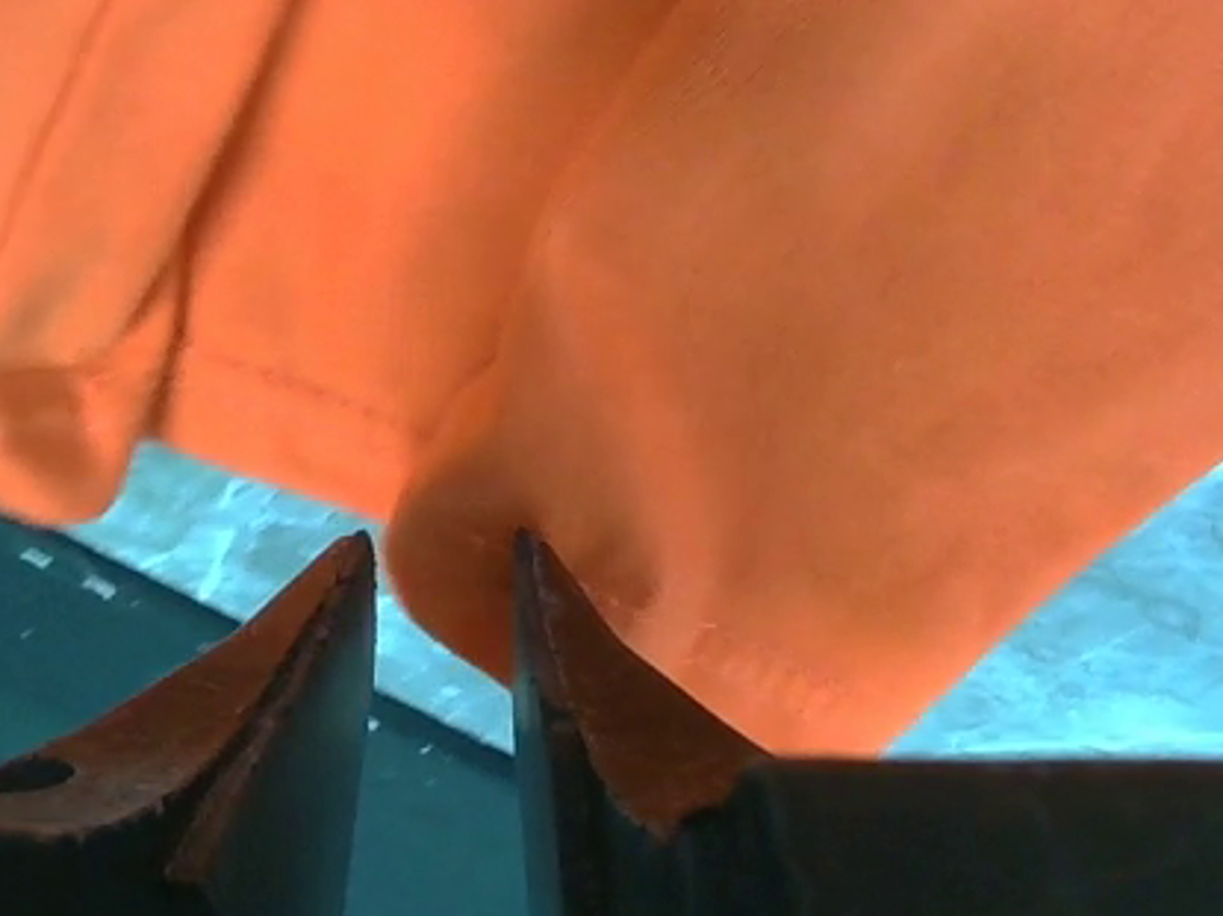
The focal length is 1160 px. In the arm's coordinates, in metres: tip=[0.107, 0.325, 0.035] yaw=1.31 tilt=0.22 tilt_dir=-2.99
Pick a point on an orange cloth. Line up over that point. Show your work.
Orange cloth: at (773, 163)
Going straight down, the gripper lands at: (445, 535)
Offset right in the picture ≈ 0.036 m
Offset up in the picture ≈ 0.051 m
Picture right, in the arm's axes = (cos(yaw), sin(yaw)) = (cos(1.31), sin(1.31)) = (0.258, 0.966)
Picture up, in the arm's axes = (-sin(yaw), cos(yaw)) = (-0.966, 0.258)
Move = offset right × picture right + offset up × picture up = 0.036 × (0.258, 0.966) + 0.051 × (-0.966, 0.258) = (-0.040, 0.048) m
New position = tip + move = (0.107, 0.325) + (-0.040, 0.048) = (0.067, 0.373) m
Distance to move = √((-0.040)² + 0.048²) = 0.062 m
Lined up before the move (within 0.02 m)? 0.062 ≥ 0.02, so no
